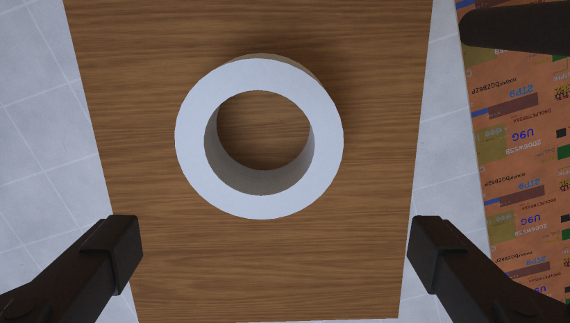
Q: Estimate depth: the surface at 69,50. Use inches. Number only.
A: 10.4
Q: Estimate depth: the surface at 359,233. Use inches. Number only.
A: 12.6
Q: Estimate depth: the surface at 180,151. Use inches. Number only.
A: 9.5
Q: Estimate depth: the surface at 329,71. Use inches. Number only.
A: 10.6
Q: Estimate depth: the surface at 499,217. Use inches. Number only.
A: 42.5
